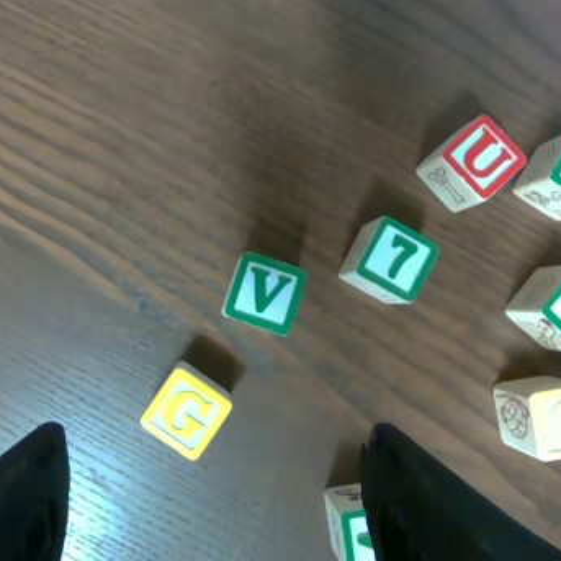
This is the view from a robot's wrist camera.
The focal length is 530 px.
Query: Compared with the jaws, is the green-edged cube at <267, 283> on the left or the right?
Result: right
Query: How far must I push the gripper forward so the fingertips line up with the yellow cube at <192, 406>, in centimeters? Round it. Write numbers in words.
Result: eleven centimetres
